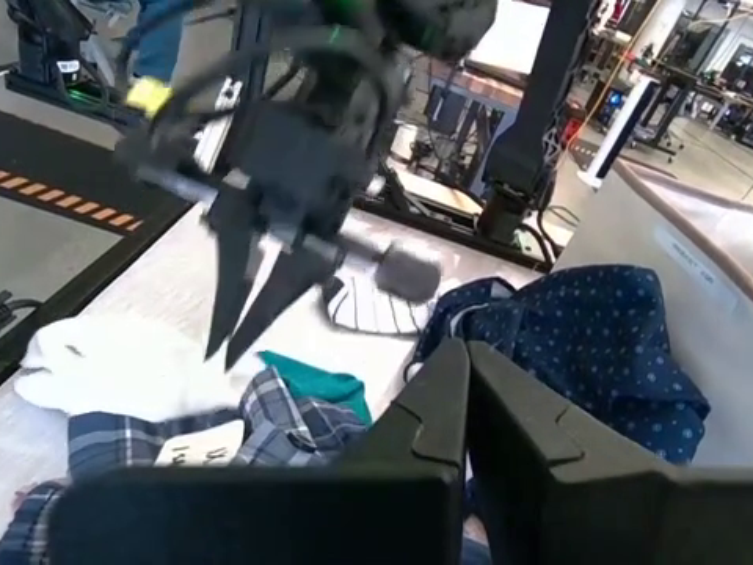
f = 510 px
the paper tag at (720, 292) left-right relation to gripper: right
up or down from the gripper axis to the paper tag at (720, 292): down
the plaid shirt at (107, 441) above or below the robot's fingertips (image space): below
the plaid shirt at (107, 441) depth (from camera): 22.6 cm
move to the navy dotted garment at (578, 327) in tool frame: right by 10.7 cm / down by 10.4 cm / forward by 24.0 cm
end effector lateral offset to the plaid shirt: left by 15.0 cm
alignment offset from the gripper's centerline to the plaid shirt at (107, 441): left by 15.0 cm / down by 9.0 cm
